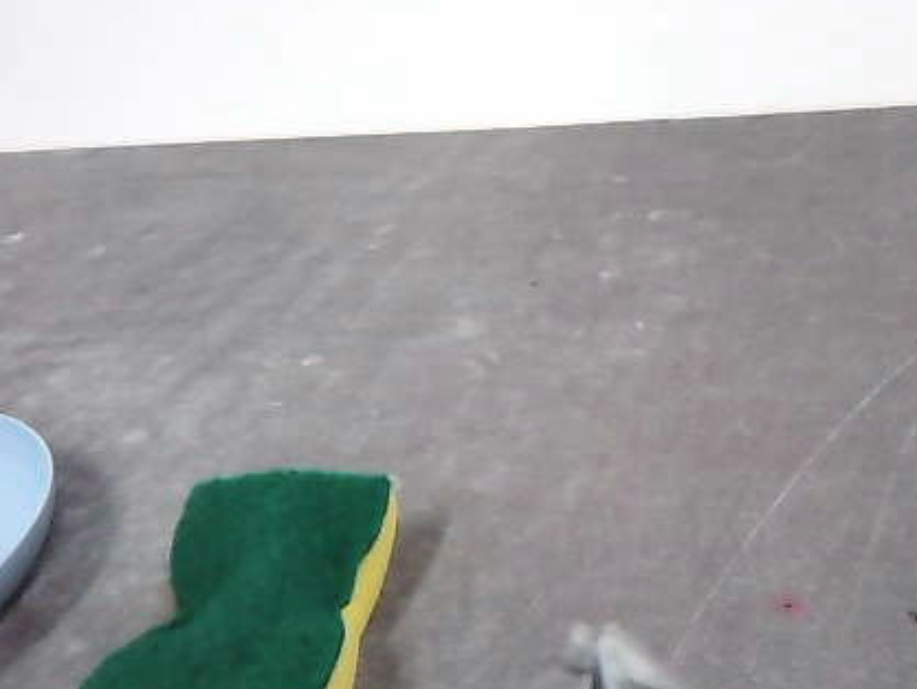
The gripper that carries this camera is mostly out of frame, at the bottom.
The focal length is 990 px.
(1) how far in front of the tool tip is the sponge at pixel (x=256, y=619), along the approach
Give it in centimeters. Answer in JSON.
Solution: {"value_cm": 12.9}
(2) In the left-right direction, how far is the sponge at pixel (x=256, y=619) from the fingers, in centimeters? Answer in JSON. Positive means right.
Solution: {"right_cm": -9.5}
